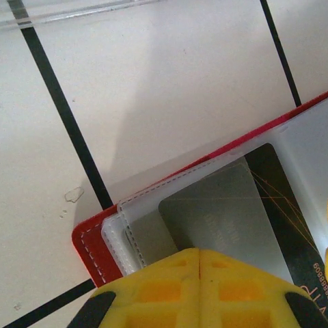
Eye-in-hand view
the card holder located at (x=89, y=241) relative offset (hand frame) = left: 0.035 m / up: 0.011 m / back: 0.001 m
the silver card located at (x=224, y=218) side-to-side offset relative to the gripper = right: 0.010 m
forward end effector travel left to the silver card located at (x=224, y=218) = 0.012 m
